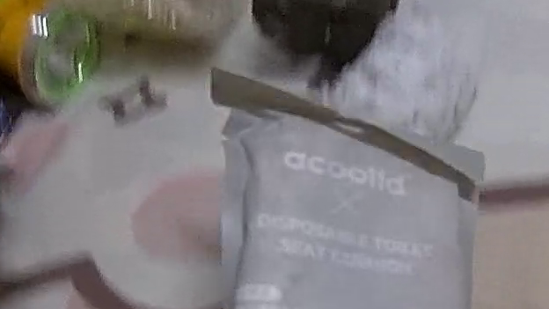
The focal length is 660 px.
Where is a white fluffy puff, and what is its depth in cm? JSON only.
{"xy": [415, 79], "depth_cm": 23.9}
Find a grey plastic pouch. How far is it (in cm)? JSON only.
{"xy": [347, 222], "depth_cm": 13.6}
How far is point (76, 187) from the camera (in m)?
0.256
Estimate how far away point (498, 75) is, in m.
0.285
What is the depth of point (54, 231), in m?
0.241
